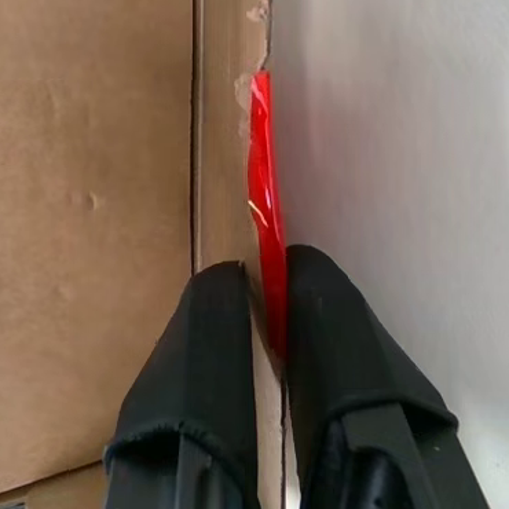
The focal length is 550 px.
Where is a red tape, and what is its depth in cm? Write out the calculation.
Location: (264, 202)
Endpoints: (254, 79), (278, 353)
Size in pixels = √((278 - 254)² + (353 - 79)²) = 275 px
True size ≈ 4.1 cm
Distance from the camera = focal length · true size / size in pixels = 550 · 4.1 / 275 = 8.2 cm
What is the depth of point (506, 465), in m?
0.103
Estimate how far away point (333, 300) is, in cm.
7.2
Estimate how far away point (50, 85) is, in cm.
12.0
